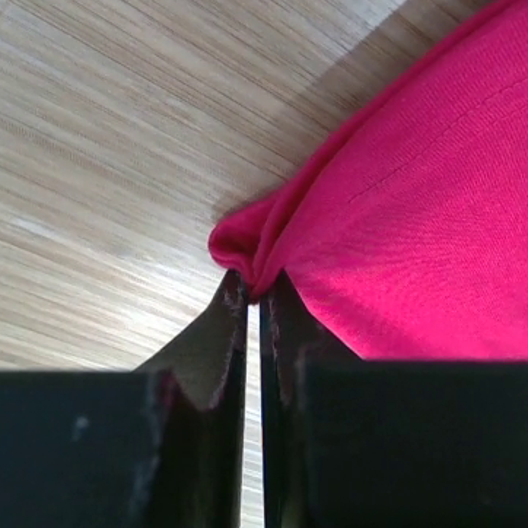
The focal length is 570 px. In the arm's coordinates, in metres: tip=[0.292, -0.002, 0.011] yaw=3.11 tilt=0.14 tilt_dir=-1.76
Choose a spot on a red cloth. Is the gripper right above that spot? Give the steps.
Red cloth: pixel (527, 200)
Spot straight below the gripper: (258, 274)
Error right in the image ~ 0.060 m
Error up in the image ~ 0.029 m
Image right, in the arm's axes = (cos(yaw), sin(yaw)) = (cos(3.11), sin(3.11)) = (-1.000, 0.032)
Image up, in the arm's axes = (-sin(yaw), cos(yaw)) = (-0.032, -1.000)
Move = error right * image right + error up * image up = 0.060 * (-1.000, 0.032) + 0.029 * (-0.032, -1.000) = (-0.061, -0.027) m
Goal = tip + move = (0.292, -0.002) + (-0.061, -0.027) = (0.231, -0.029) m
Length of the move = sqrt((-0.061)**2 + (-0.027)**2) = 0.067 m
Lined up (within 0.02 m)? 0.067 >= 0.02, so no
